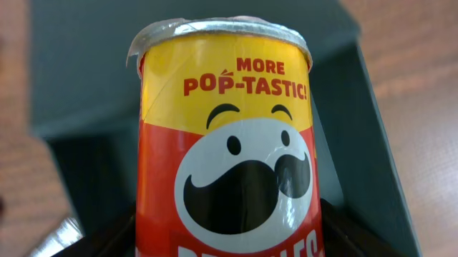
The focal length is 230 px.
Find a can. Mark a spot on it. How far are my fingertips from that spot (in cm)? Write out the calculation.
Where the fingertips would meet: pixel (228, 210), depth ≈ 9.5 cm
Can: pixel (227, 196), depth ≈ 5.8 cm
Ahead = object depth - fingertip depth = 5.8 - 9.5 = -3.7 cm
Right of the fingertips ≈ 0.0 cm
Down from the fingertips ≈ -1.7 cm
Distance = √(ahead² + right² + down²) = √((-3.7)² + 0.0² + (-1.7)²) = 4.1 cm
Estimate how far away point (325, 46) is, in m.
0.144
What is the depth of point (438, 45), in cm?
24.0
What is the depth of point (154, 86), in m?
0.067
